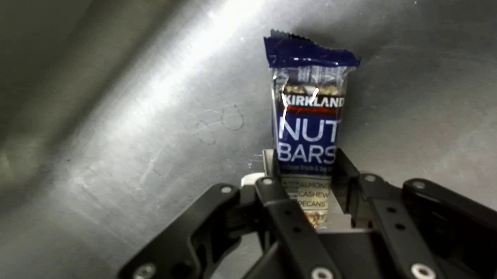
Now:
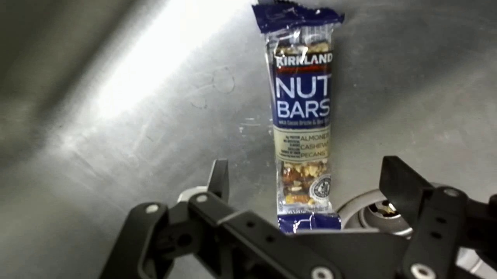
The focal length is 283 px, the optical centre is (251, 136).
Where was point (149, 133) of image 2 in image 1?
[156, 167]
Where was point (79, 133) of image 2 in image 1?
[86, 167]
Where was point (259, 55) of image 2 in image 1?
[267, 91]
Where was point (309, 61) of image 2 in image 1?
[319, 103]
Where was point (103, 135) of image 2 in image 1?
[111, 169]
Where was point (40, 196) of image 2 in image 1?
[46, 231]
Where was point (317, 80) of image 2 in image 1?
[325, 124]
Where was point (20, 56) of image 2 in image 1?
[31, 97]
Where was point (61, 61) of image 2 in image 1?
[70, 98]
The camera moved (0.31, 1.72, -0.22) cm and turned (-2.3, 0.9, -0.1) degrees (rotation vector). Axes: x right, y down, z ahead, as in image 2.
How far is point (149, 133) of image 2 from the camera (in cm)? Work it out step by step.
Match in image 1: (156, 167)
Lens distortion: small
Without the rotation = (156, 167) rotated by (2.3, -0.9, 0.1) degrees = (151, 156)
Disparity in y = 156 - 133 = 23 px
Pixels from centre = 156 - 136 = 20 px
Depth = (focal length * move down - pixels from centre * move ahead) / disparity = (283 * 1.72 - 20 * (-0.22)) / 23 = (486.76 - (-4.4)) / 23 = 491.16 / 23 = 21.4 cm
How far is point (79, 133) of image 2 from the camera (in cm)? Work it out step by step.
Match in image 1: (86, 167)
Lens distortion: small
Without the rotation = (86, 167) rotated by (2.3, -0.9, 0.1) degrees = (81, 155)
Disparity in y = 155 - 133 = 22 px
Pixels from centre = 155 - 136 = 19 px
Depth = (focal length * move down - pixels from centre * move ahead) / disparity = (283 * 1.72 - 19 * (-0.22)) / 22 = (486.76 - (-4.18)) / 22 = 490.94 / 22 = 22.3 cm
